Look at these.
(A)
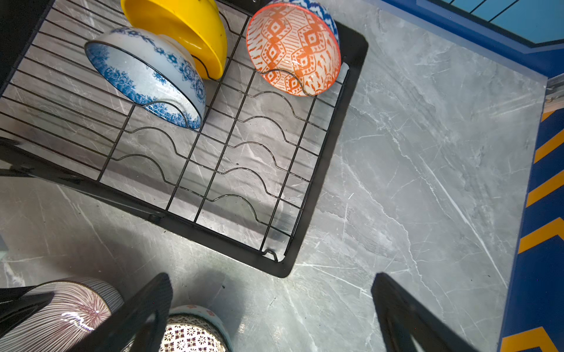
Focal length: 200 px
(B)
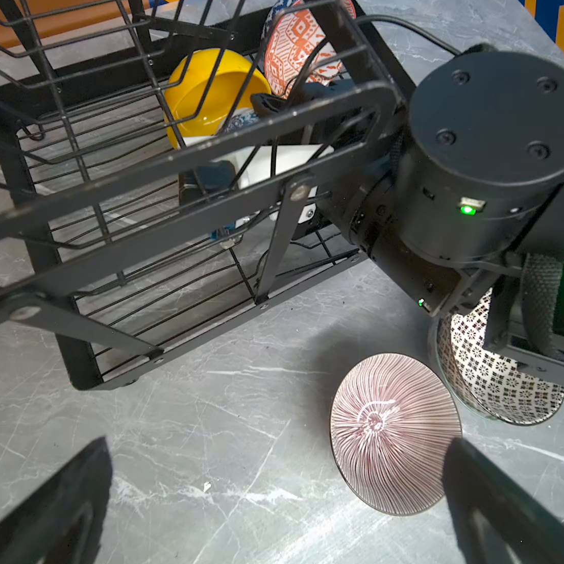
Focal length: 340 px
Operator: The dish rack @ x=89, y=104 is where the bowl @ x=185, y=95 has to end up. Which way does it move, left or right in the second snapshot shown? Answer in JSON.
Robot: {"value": "left"}
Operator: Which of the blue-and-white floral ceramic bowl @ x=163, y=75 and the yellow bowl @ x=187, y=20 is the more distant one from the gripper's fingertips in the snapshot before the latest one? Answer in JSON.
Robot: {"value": "yellow bowl"}
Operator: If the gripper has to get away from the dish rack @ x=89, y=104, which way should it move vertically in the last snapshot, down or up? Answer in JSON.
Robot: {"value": "down"}
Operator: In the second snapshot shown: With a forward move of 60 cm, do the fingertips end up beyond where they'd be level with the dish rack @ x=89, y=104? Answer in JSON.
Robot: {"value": true}
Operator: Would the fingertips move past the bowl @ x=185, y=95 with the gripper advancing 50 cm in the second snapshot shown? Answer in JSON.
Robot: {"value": true}
